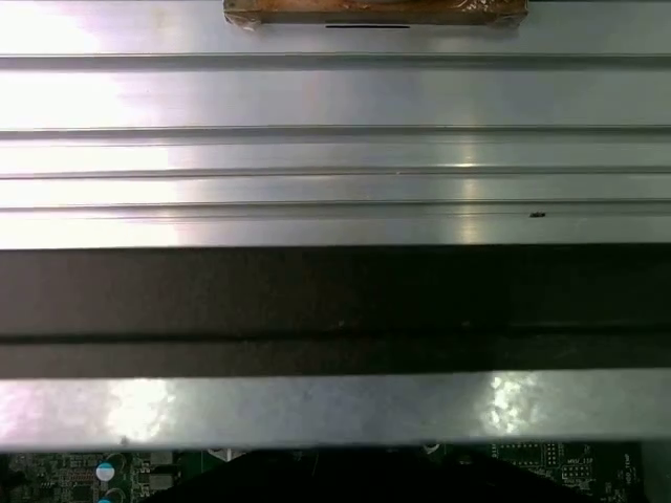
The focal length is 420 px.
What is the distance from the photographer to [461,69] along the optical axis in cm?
22.1

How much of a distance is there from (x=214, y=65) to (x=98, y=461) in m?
0.20

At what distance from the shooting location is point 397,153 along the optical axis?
22.0cm

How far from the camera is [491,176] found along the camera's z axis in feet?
0.73

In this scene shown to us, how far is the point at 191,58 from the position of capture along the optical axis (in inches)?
8.54

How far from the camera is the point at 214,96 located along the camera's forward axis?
216 mm

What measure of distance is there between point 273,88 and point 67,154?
0.11 m

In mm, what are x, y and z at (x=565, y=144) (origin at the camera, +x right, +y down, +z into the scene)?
(125, -60, 222)

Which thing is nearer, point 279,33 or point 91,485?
point 91,485

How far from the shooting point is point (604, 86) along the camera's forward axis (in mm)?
223

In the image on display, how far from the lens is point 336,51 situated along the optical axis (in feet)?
0.72

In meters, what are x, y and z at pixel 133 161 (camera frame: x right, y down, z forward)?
(-0.104, -0.049, 0.215)

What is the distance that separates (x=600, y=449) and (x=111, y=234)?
0.841 ft

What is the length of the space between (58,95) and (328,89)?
0.462ft

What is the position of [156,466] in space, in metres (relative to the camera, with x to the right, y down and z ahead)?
(-0.077, 0.092, 0.179)

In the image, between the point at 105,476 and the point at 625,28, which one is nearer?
the point at 105,476

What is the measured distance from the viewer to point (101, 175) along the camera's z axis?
0.21m

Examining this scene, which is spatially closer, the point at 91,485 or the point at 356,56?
the point at 91,485

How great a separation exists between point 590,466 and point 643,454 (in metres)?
0.03

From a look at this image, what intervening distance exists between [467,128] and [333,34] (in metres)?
0.09

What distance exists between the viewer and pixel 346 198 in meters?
0.22
